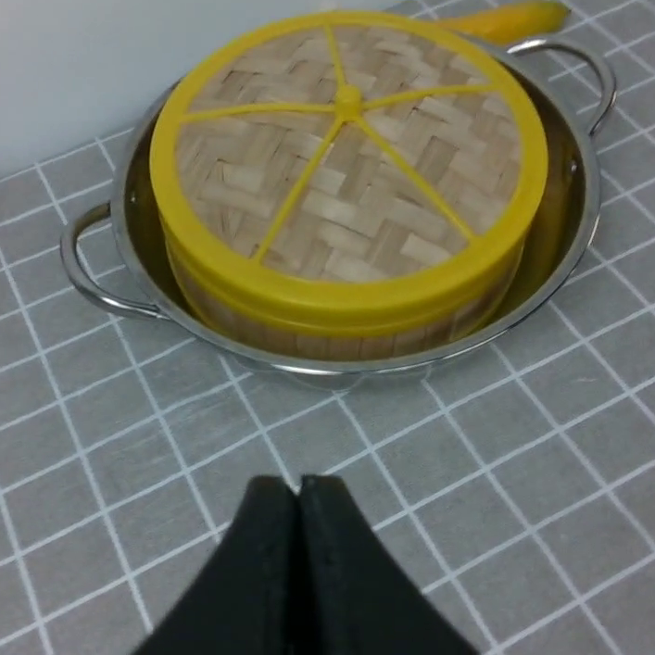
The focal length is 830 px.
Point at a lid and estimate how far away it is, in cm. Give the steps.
Pixel: (351, 144)
Edge pixels: (151, 154), (545, 176)
Apparent size = sqrt((545 - 151)^2 + (176 - 154)^2) = 395 px
True size ≈ 20.8 cm
Distance from the camera = focal length * true size / apparent size = 830 * 20.8 / 395 = 43.7 cm
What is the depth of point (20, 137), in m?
0.580
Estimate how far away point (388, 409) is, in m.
0.463
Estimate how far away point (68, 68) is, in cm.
55.8
